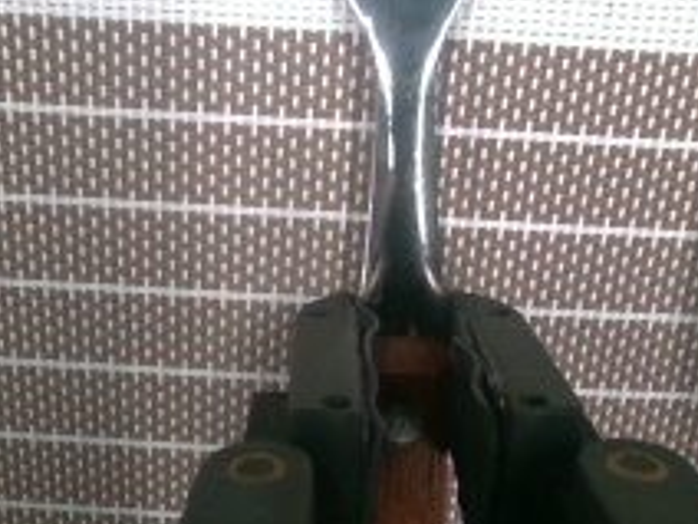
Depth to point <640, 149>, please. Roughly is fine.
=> 4 in
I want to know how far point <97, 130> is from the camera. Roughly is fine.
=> 4 in
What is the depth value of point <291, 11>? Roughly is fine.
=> 4 in
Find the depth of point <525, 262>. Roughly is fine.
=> 4 in
